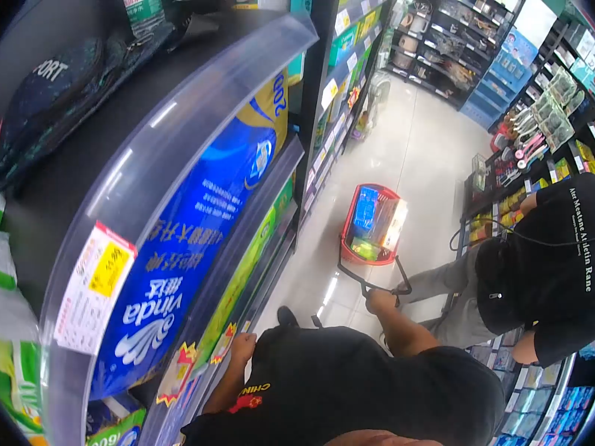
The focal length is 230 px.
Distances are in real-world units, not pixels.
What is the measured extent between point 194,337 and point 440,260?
1807mm

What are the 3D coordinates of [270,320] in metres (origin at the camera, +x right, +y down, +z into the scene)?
(-0.168, 0.597, 1.307)

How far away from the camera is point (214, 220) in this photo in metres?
0.312

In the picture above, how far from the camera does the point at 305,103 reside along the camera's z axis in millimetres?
387

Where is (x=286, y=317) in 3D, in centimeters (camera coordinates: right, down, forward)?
(-7.1, 56.9, 130.8)

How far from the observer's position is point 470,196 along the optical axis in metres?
1.588

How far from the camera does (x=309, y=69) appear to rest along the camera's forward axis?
0.312 metres

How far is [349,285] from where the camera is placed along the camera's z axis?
1.621 m

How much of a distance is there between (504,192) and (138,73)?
1886 mm

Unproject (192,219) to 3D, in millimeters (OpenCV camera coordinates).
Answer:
(-125, -3, 253)

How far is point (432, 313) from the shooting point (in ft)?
4.714

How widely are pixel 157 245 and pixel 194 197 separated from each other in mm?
70

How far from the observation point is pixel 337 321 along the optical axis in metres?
1.417

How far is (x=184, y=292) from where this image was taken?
0.976ft

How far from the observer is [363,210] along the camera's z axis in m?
1.197
